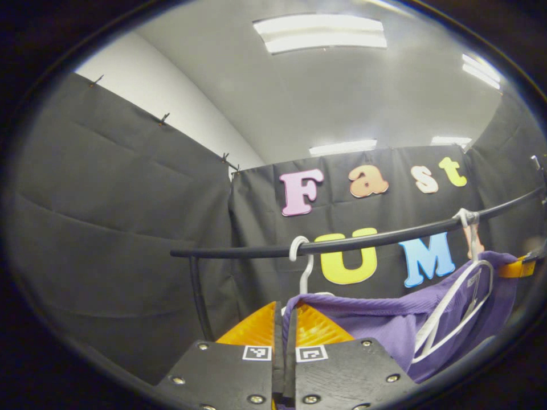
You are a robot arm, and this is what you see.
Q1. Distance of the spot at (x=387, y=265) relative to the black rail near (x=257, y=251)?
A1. It's about 79.2 centimetres.

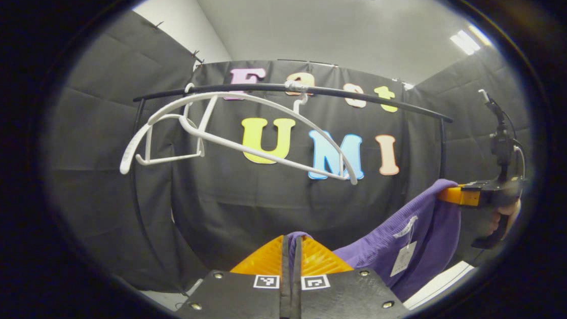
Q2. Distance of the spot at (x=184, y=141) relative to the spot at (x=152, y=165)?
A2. It's about 29.0 centimetres.

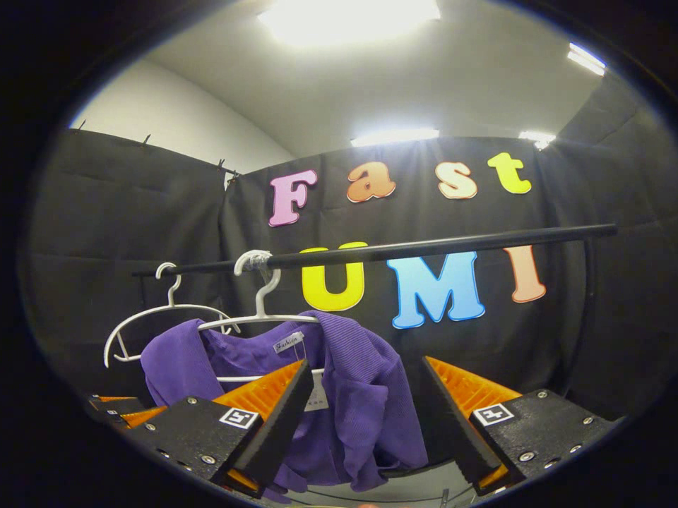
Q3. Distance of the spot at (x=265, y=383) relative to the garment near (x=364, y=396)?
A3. It's about 20.1 centimetres.

